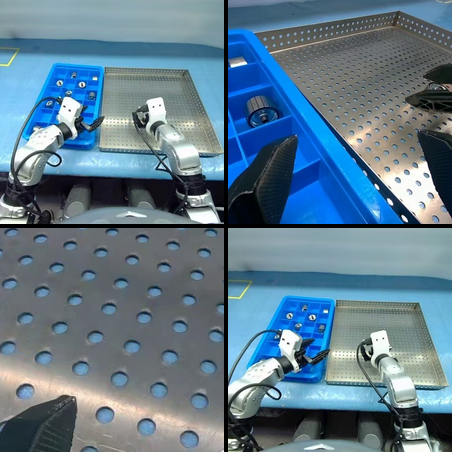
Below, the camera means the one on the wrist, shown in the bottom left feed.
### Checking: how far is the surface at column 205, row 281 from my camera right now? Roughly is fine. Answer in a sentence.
The image puts the surface at column 205, row 281 at a depth of 180 mm.

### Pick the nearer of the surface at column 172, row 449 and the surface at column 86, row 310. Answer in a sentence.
Between the surface at column 86, row 310 and the surface at column 172, row 449, the nearer to the camera turns out to be the surface at column 172, row 449.

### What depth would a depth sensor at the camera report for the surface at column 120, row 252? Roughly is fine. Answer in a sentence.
From where the picture was taken, the surface at column 120, row 252 is about 193 mm away.

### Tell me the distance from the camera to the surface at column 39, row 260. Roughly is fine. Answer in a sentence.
From the viewpoint of this photo, the surface at column 39, row 260 is 191 mm away.

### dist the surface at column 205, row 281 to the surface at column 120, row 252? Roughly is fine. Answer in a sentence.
The surface at column 120, row 252 lies at a distance from the surface at column 205, row 281 of about 45 mm.

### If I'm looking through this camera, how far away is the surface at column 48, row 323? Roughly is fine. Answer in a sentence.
From the lens, the surface at column 48, row 323 is about 169 mm away.

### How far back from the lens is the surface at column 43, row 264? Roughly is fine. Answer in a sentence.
The distance from the camera to the surface at column 43, row 264 comes out to 190 mm.

